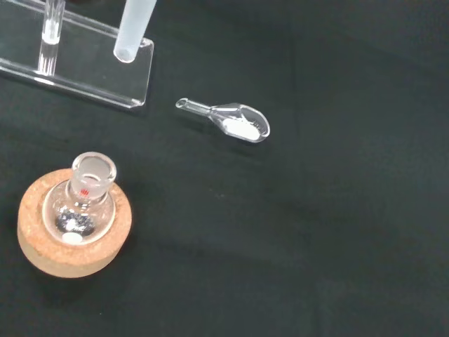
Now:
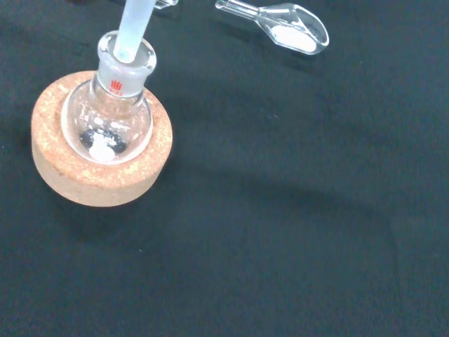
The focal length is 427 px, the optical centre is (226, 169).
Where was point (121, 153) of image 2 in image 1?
[88, 235]
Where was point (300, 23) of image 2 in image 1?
[245, 119]
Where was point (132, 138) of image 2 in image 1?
[98, 223]
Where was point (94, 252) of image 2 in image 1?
[63, 315]
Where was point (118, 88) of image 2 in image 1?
[86, 193]
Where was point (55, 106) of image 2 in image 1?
[38, 199]
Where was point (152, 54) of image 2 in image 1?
[113, 168]
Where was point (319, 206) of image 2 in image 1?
[255, 272]
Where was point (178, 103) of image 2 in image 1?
[140, 187]
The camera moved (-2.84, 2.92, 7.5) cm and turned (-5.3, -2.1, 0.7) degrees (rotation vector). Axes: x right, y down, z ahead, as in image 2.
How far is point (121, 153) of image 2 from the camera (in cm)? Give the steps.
Match in image 1: (88, 235)
Lens distortion: small
With the camera's turn undone = (88, 235) rotated by (5.3, 2.1, -0.7) degrees = (107, 196)
Parallax in y = 196 - 153 = 43 px
Pixels from centre = 196 - 169 = 27 px
Depth = (focal length * move down - pixels from centre * move ahead) / parallax = (427 * 2.92 - 27 * 7.5) / 43 = (1246.84 - 202.5) / 43 = 1044.34 / 43 = 24.3 cm
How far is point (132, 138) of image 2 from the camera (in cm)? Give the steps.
Match in image 1: (98, 223)
Lens distortion: small
With the camera's turn undone = (98, 223) rotated by (5.3, 2.1, -0.7) degrees = (116, 184)
Parallax in y = 184 - 138 = 46 px
Pixels from centre = 184 - 169 = 15 px
Depth = (focal length * move down - pixels from centre * move ahead) / parallax = (427 * 2.92 - 15 * 7.5) / 46 = (1246.84 - 112.5) / 46 = 1134.34 / 46 = 24.7 cm
